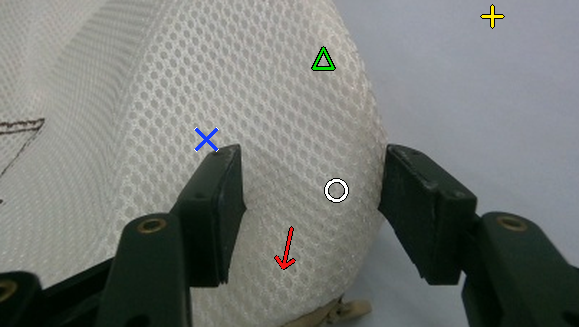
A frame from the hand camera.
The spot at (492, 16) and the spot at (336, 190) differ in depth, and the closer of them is the spot at (336, 190).
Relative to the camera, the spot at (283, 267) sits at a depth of 3.7 in.
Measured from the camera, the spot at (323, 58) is 3.9 in away.
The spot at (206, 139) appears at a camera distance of 4.3 in.
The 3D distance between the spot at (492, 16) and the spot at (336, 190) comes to 5.9 in.
